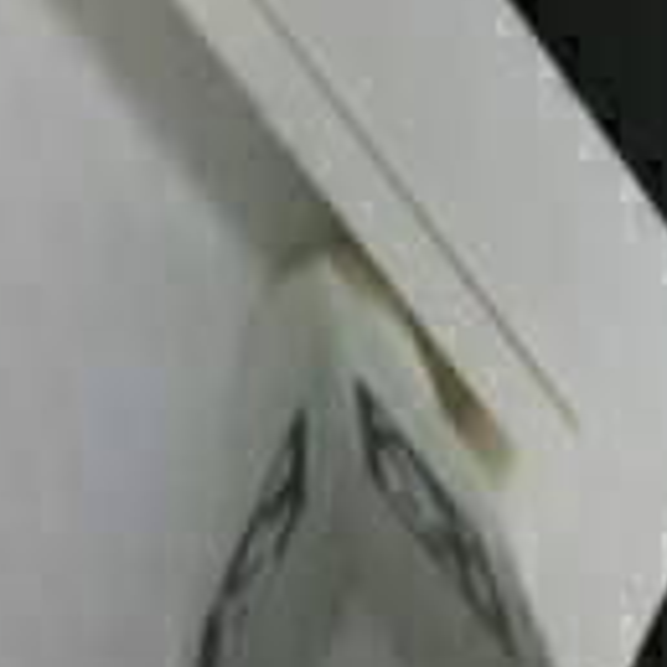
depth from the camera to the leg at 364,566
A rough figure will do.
0.06 metres
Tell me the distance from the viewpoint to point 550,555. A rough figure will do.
0.12 metres
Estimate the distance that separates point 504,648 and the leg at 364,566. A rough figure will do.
0.02 metres
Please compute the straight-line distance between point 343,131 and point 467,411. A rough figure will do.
0.03 metres
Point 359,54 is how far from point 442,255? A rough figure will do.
0.02 metres
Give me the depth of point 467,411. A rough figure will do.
0.12 metres
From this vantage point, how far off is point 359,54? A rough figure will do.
0.11 metres
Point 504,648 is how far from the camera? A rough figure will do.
0.08 metres
